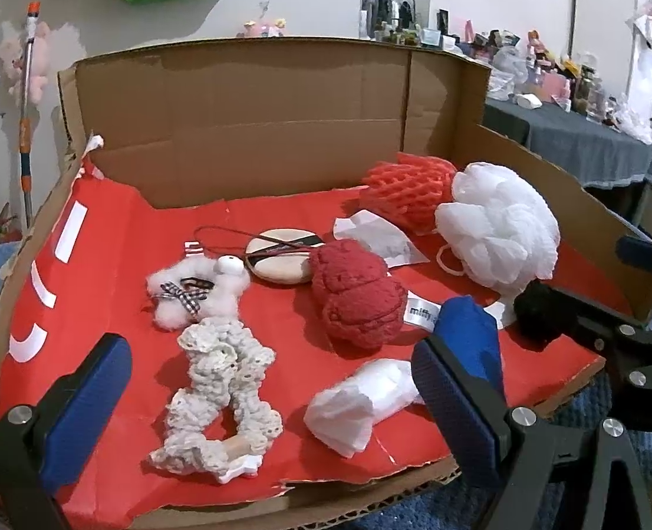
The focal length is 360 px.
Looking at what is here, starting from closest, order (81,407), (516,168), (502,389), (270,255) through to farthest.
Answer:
1. (81,407)
2. (502,389)
3. (270,255)
4. (516,168)

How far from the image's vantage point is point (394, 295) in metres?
0.177

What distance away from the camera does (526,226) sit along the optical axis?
0.208m

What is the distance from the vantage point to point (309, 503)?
0.119 metres

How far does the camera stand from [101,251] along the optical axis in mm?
191

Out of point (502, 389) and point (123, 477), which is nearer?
point (123, 477)

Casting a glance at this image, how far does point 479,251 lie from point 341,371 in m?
0.116

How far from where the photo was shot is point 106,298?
0.171 m

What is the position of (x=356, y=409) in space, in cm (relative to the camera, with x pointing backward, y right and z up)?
(-13.2, 1.3, -5.5)

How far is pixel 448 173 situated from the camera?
0.256m

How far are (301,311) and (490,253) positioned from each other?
0.123 metres

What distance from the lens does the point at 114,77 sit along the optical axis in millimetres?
205

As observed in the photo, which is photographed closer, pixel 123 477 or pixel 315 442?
pixel 123 477

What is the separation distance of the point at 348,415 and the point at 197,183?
227mm

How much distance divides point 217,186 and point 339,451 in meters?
0.233

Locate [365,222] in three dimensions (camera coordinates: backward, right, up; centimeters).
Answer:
(-26.5, 2.9, 3.1)

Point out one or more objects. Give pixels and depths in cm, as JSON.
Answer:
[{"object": "cream crocheted scrunchie", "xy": [214, 392], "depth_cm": 13.4}, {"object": "crumpled white bag", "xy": [361, 401], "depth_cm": 13.2}]

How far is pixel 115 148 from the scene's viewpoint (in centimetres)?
23.6
